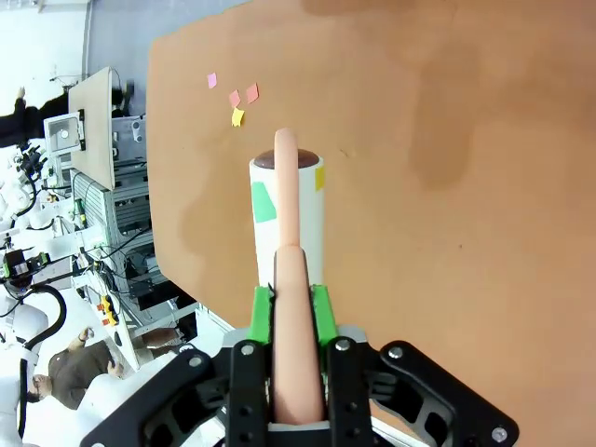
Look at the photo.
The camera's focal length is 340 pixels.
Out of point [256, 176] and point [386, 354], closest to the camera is point [386, 354].
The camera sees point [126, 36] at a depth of 9 feet.
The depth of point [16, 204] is 4 feet.
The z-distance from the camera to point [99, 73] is 5 feet.
